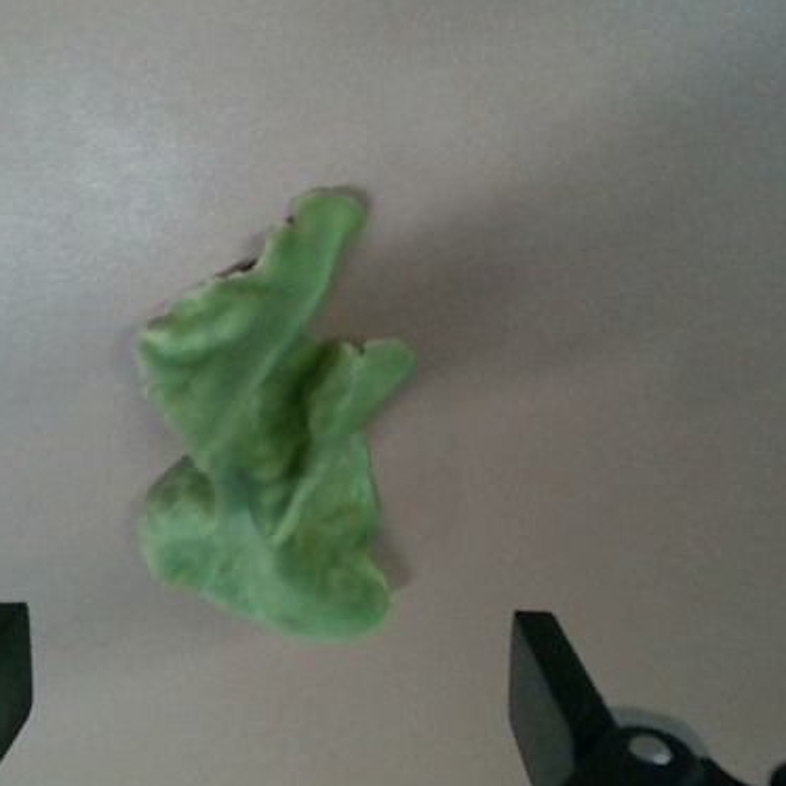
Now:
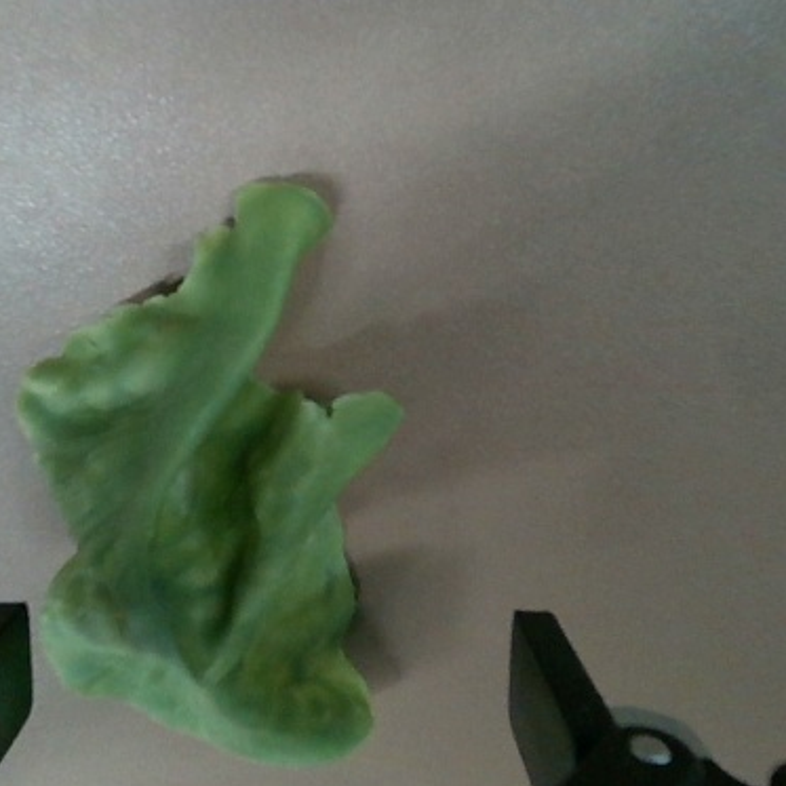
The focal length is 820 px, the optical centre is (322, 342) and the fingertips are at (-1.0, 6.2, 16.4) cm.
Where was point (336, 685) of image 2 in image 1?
[361, 575]
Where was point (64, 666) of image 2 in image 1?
[154, 558]
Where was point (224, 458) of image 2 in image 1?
[284, 389]
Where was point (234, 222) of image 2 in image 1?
[294, 220]
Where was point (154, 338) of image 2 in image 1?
[237, 301]
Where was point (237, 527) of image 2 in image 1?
[294, 437]
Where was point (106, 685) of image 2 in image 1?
[186, 576]
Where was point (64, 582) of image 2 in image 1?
[161, 488]
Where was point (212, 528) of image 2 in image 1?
[276, 438]
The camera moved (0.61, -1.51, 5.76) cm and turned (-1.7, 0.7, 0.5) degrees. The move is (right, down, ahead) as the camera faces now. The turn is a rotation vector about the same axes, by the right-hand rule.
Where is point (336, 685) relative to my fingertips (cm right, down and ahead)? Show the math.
Match in image 1: (361, 575)
Lens distortion: small
Corrected for the turn = (361, 575) rotated by (1.7, -0.7, -0.5) degrees = (353, 549)
Disparity in y = 549 - 685 = -136 px
Pixels from centre = 549 - 342 = 207 px
Depth = (focal length × move down - pixels from centre × move ahead) / disparity = (820 × (-1.51) - 207 × 5.76) / (-136) = (-1238.2 - 1192.32) / (-136) = -2430.52 / (-136) = 17.9 cm
Right of the camera = (x - centre x) × depth / focal length = (336 - 322) × 17.9 / 820 = 0.3 cm
Down from the camera = (y - centre y) × depth / focal length = (685 - 342) × 17.9 / 820 = 7.5 cm
Offset = (right, down, depth) - fingertips = (0.3, 7.5, 17.9) - (-1.0, 6.2, 16.4) = (1.3, 1.3, 1.5) cm
Between the fingers? maybe
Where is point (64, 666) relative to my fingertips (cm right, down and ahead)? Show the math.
Match in image 1: (154, 558)
Lens distortion: small
Corrected for the turn = (154, 558) rotated by (1.7, -0.7, -0.5) degrees = (147, 534)
Disparity in y = 534 - 666 = -132 px
Pixels from centre = 534 - 342 = 192 px
Depth = (focal length × move down - pixels from centre × move ahead) / disparity = (820 × (-1.51) - 192 × 5.76) / (-132) = (-1238.2 - 1105.92) / (-132) = -2344.12 / (-132) = 17.8 cm
Right of the camera = (x - centre x) × depth / focal length = (64 - 322) × 17.8 / 820 = -5.6 cm
Down from the camera = (y - centre y) × depth / focal length = (666 - 342) × 17.8 / 820 = 7.0 cm
Offset = (right, down, depth) - fingertips = (-5.6, 7.0, 17.8) - (-1.0, 6.2, 16.4) = (-4.6, 0.8, 1.4) cm
Between the fingers? maybe
